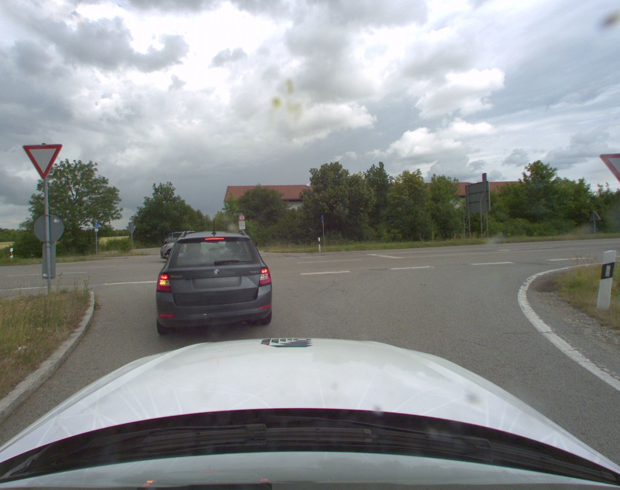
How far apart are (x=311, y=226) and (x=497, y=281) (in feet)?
76.7

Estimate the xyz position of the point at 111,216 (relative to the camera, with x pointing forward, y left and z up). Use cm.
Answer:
(2677, 1849, 263)

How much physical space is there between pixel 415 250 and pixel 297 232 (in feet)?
47.0

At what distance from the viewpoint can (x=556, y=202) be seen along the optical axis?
34.8 m

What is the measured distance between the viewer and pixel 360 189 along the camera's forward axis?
29.5 metres

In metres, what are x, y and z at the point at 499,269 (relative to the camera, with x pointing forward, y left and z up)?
(9.76, -5.56, -0.69)

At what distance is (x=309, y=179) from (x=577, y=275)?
27178mm

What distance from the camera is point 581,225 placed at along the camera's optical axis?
126 ft

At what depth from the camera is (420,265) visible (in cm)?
1113

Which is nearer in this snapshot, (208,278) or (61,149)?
(208,278)

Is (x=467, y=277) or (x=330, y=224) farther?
(x=330, y=224)

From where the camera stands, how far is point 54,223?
24278mm

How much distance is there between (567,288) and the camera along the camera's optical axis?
6.95m

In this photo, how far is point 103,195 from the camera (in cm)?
2663

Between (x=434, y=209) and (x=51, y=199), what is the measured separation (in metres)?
36.2

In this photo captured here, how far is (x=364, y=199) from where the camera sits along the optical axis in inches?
1187

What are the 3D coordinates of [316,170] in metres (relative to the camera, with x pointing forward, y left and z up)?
(30.99, -0.54, 7.57)

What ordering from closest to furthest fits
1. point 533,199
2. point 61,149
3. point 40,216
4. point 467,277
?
point 61,149 < point 467,277 < point 40,216 < point 533,199

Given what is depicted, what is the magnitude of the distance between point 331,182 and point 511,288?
24.5 m

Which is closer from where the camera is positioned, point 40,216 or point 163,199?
point 40,216

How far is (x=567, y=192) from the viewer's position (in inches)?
1373

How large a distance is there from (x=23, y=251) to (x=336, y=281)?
29.4 meters

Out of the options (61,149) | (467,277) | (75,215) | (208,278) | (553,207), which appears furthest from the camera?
(553,207)
